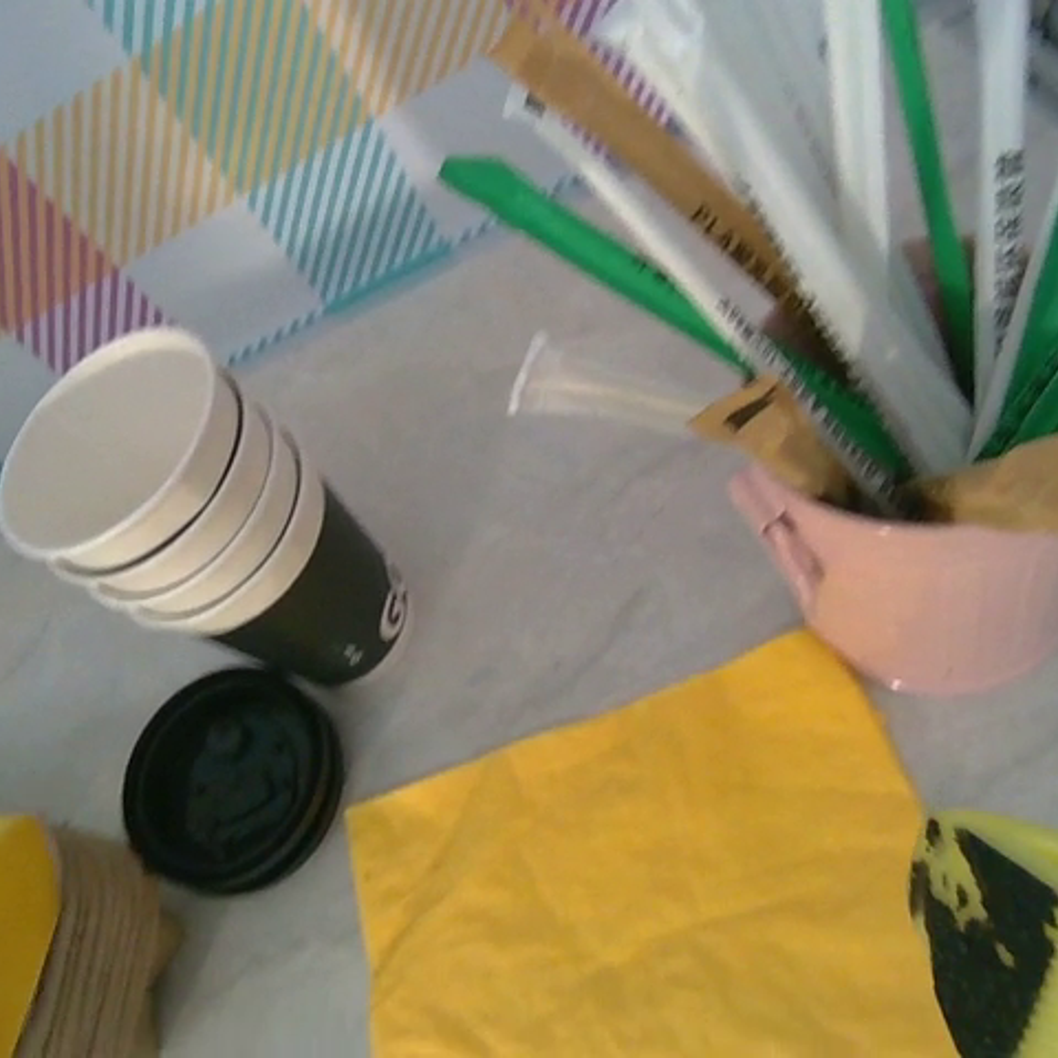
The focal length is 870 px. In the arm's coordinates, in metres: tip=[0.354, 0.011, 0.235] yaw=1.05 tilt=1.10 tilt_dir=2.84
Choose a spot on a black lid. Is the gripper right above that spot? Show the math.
Black lid: pixel (234, 781)
Where the gripper would land: (771, 1020)
Error right in the image ≈ -0.198 m
Error up in the image ≈ 0.094 m
Image right, in the arm's axes = (cos(yaw), sin(yaw)) = (cos(1.05), sin(1.05)) = (0.498, 0.867)
Image up, in the arm's axes = (-sin(yaw), cos(yaw)) = (-0.867, 0.498)
Move = error right × image right + error up × image up = -0.198 × (0.498, 0.867) + 0.094 × (-0.867, 0.498) = (-0.180, -0.125) m
Goal = tip + move = (0.354, 0.011) + (-0.180, -0.125) = (0.174, -0.114) m
Length of the move = √((-0.180)² + (-0.125)²) = 0.219 m
Lined up (within 0.02 m)? 0.219 ≥ 0.02, so no
